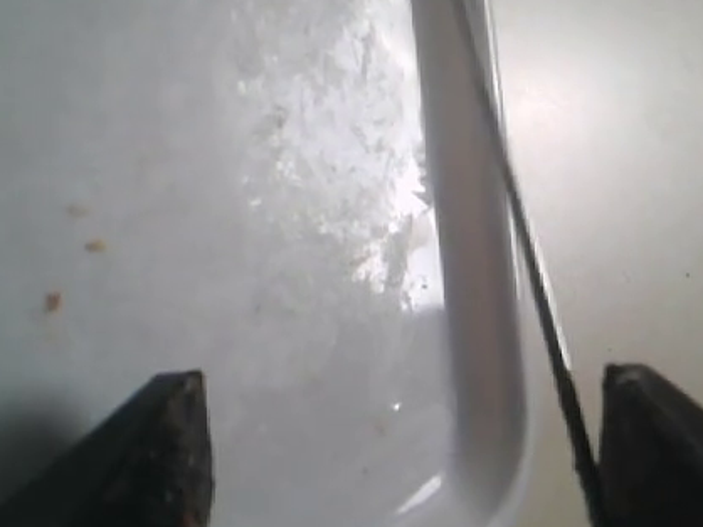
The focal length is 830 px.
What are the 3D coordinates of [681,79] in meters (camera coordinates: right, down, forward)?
(0.123, -0.068, 0.301)

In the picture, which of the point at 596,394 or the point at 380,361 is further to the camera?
the point at 596,394

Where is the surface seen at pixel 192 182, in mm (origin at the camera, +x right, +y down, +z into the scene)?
(-26, -13, 136)

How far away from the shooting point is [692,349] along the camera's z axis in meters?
0.309

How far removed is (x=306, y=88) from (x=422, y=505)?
0.306 ft

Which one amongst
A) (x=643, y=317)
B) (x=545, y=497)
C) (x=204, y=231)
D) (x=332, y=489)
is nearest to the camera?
(x=204, y=231)

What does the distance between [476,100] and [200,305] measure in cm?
8.7

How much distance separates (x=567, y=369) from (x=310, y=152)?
0.118 m

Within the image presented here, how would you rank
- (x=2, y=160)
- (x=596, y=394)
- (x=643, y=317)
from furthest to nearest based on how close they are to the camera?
(x=643, y=317)
(x=596, y=394)
(x=2, y=160)

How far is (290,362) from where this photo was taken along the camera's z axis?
153 mm

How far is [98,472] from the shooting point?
90 millimetres

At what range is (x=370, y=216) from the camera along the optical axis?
0.169 meters

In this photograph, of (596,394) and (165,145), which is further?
(596,394)

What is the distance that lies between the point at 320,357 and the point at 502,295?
0.056 metres

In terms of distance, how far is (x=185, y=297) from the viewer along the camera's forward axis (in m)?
0.136

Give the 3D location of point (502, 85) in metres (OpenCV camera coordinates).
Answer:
(0.039, -0.046, 0.208)

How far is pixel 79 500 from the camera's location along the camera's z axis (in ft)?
0.277

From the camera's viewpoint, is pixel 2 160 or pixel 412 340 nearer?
pixel 2 160

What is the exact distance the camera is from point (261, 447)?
0.149 meters

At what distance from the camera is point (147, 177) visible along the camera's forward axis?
0.130 meters

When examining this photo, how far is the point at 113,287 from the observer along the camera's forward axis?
0.413 feet

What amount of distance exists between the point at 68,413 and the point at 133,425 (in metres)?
0.026
